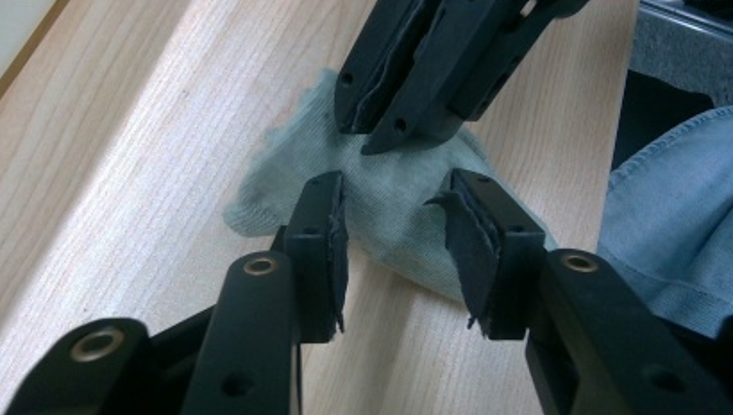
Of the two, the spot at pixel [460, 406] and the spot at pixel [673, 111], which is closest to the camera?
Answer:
The spot at pixel [460, 406] is nearer.
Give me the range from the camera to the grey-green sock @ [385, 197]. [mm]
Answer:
Close to 99 mm.
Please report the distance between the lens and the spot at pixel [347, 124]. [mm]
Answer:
Looks like 90 mm.
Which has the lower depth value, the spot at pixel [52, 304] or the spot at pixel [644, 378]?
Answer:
The spot at pixel [644, 378], it seems.
